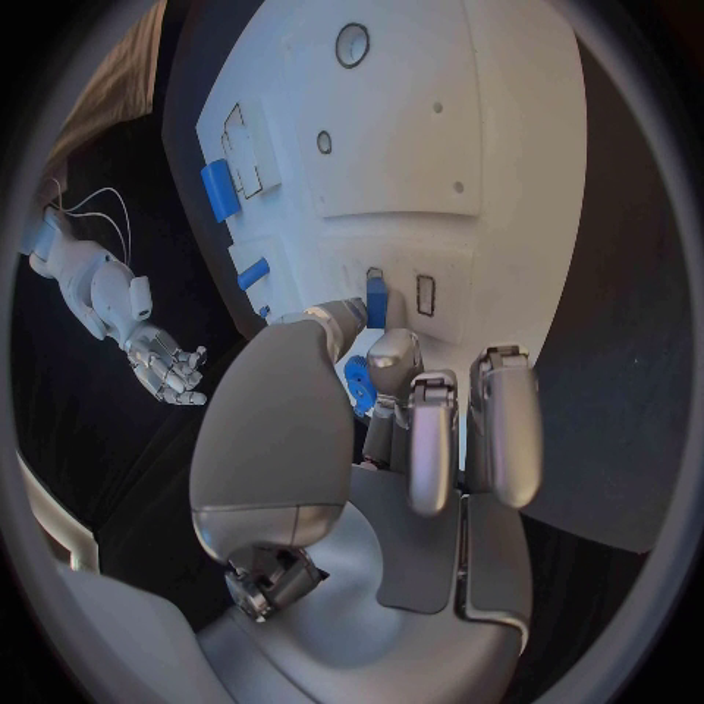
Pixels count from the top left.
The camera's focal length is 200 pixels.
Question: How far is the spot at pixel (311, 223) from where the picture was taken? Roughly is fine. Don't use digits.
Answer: sixteen centimetres

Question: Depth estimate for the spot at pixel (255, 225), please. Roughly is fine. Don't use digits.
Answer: twenty-one centimetres

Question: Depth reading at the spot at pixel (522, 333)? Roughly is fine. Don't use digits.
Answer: ten centimetres

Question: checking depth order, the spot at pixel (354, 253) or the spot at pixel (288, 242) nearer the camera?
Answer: the spot at pixel (354, 253)

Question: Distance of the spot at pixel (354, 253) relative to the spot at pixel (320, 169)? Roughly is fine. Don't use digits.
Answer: five centimetres

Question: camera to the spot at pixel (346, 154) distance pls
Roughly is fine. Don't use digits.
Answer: ten centimetres

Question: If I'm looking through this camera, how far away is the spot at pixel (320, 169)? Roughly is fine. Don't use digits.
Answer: twelve centimetres

